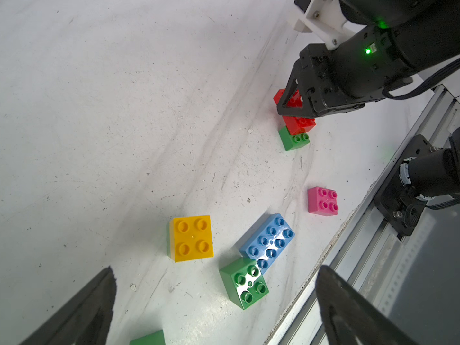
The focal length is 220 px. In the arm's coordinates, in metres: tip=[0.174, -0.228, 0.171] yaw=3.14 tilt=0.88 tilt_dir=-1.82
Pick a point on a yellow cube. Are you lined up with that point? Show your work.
Yellow cube: at (191, 238)
Spot straight below the gripper: (176, 262)
Gap right in the picture ~ 0.010 m
Gap up in the picture ~ 0.016 m
Picture right, in the arm's axes = (cos(yaw), sin(yaw)) = (cos(3.14), sin(3.14)) = (-1.000, 0.002)
Picture up, in the arm's axes = (-sin(yaw), cos(yaw)) = (-0.002, -1.000)
Move = gap right * picture right + gap up * picture up = 0.010 * (-1.000, 0.002) + 0.016 * (-0.002, -1.000) = (-0.010, -0.016) m
New position = tip + move = (0.174, -0.228) + (-0.010, -0.016) = (0.164, -0.244) m
Distance to move = sqrt((-0.010)**2 + (-0.016)**2) = 0.019 m
Lined up (within 0.02 m)? 0.019 < 0.02, so yes
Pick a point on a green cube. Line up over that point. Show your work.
Green cube: at (293, 139)
Spot straight below the gripper: (176, 262)
Gap right in the picture ~ 0.167 m
Gap up in the picture ~ 0.140 m
Picture right, in the arm's axes = (cos(yaw), sin(yaw)) = (cos(3.14), sin(3.14)) = (-1.000, 0.002)
Picture up, in the arm's axes = (-sin(yaw), cos(yaw)) = (-0.002, -1.000)
Move = gap right * picture right + gap up * picture up = 0.167 * (-1.000, 0.002) + 0.140 * (-0.002, -1.000) = (-0.167, -0.140) m
New position = tip + move = (0.174, -0.228) + (-0.167, -0.140) = (0.007, -0.368) m
Distance to move = sqrt((-0.167)**2 + (-0.140)**2) = 0.218 m
Lined up already (within 0.02 m)? 0.218 >= 0.02, so no
